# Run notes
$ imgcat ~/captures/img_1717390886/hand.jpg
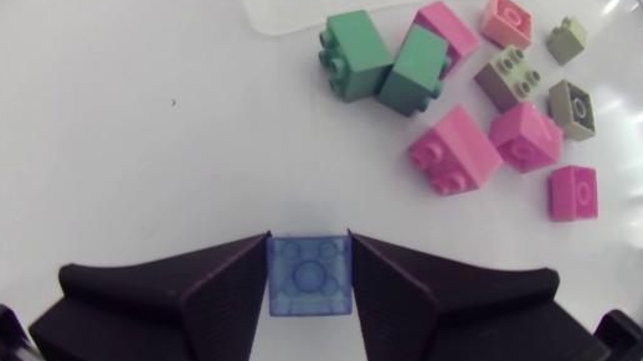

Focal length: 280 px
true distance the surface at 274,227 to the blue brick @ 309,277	3.8 centimetres.
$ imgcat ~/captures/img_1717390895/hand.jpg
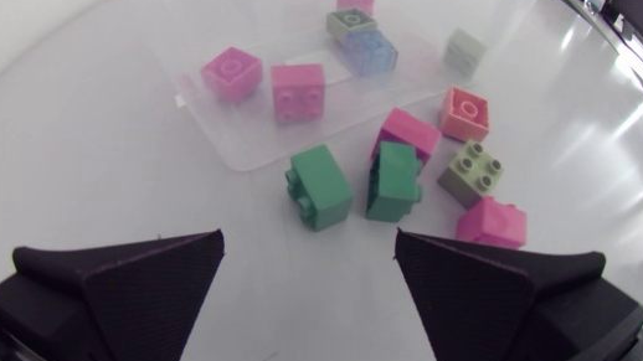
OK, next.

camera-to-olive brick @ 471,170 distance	15.0 centimetres.
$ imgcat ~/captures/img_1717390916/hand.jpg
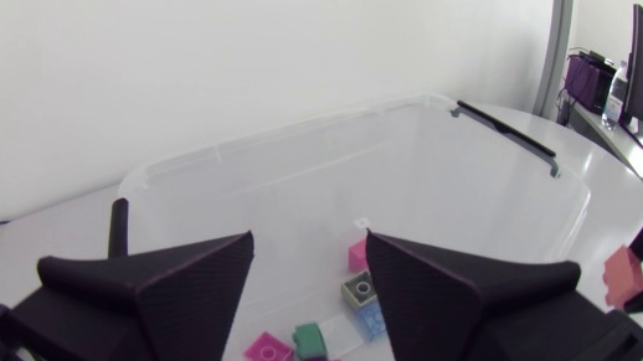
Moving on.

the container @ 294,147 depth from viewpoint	51.5 centimetres.
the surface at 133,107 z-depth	38.2 centimetres.
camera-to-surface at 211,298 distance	6.7 centimetres.
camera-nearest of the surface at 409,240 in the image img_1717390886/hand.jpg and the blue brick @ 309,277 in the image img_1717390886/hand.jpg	The blue brick @ 309,277 in the image img_1717390886/hand.jpg.
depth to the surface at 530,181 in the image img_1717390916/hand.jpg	42.0 centimetres.
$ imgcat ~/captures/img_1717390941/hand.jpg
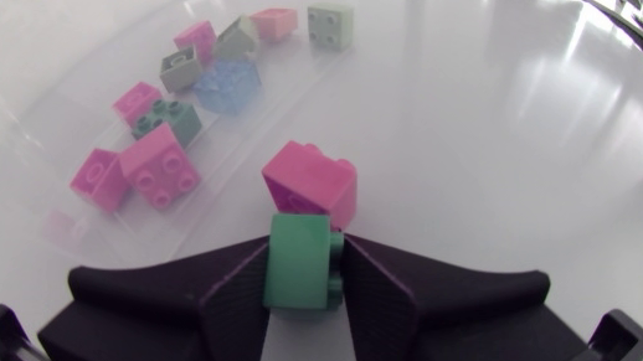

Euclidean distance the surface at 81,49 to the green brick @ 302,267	52.2 centimetres.
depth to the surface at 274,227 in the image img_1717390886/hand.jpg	12.5 centimetres.
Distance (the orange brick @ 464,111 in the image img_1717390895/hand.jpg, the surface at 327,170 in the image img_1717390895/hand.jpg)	11.1 centimetres.
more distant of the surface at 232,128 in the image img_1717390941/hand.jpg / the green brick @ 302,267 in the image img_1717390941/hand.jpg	The surface at 232,128 in the image img_1717390941/hand.jpg.
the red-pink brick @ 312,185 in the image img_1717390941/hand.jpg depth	9.8 centimetres.
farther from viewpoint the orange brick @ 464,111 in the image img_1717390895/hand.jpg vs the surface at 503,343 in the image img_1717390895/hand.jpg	The orange brick @ 464,111 in the image img_1717390895/hand.jpg.
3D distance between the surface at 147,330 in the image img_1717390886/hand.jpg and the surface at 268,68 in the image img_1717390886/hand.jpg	13.2 centimetres.
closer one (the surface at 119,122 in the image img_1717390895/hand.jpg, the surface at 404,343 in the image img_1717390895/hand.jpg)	The surface at 404,343 in the image img_1717390895/hand.jpg.
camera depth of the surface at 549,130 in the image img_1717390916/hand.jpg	59.3 centimetres.
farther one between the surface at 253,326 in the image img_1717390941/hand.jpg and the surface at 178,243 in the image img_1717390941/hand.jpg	The surface at 178,243 in the image img_1717390941/hand.jpg.
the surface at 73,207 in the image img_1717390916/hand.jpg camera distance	36.4 centimetres.
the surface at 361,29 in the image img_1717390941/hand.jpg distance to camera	22.7 centimetres.
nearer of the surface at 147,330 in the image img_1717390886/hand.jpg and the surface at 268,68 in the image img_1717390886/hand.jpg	The surface at 147,330 in the image img_1717390886/hand.jpg.
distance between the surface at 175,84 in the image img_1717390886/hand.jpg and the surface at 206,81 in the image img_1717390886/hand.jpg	1.9 centimetres.
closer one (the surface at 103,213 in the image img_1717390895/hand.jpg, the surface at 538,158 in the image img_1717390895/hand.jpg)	The surface at 103,213 in the image img_1717390895/hand.jpg.
